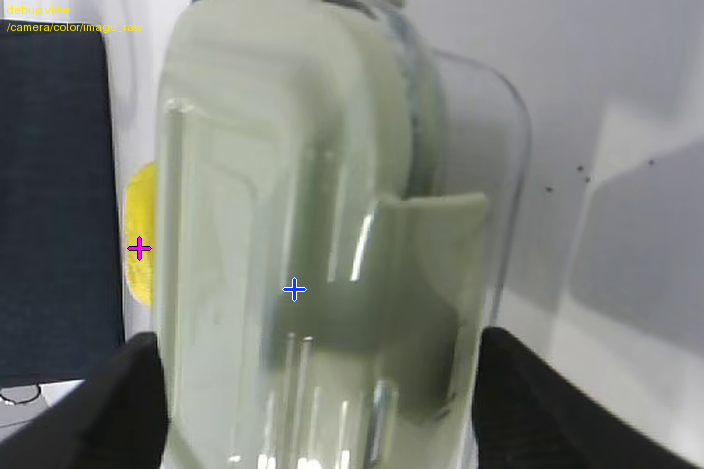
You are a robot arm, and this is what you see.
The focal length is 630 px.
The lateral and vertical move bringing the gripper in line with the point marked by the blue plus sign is 3 millimeters left and 26 millimeters up.
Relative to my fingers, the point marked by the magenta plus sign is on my left.
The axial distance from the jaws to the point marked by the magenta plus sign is 126 millimeters.
